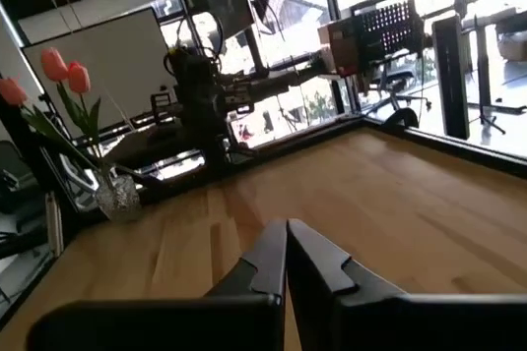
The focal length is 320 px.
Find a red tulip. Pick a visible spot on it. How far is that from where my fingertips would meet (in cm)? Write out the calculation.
Where the fingertips would meet: pixel (291, 231), depth: about 10.9 cm
Red tulip: pixel (78, 72), depth: about 49.2 cm
Forward = object depth - fingertip depth = 49.2 - 10.9 = 38.3 cm
Right of the fingertips: about -29.2 cm
Down from the fingertips: about -18.1 cm
Total distance = sqrt(forward^2 + right^2 + down^2) = sqrt(38.3^2 + (-29.2)^2 + (-18.1)^2) = 51.5 cm
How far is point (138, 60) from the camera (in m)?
3.015
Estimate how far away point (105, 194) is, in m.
0.645
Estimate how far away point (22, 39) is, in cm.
312.8
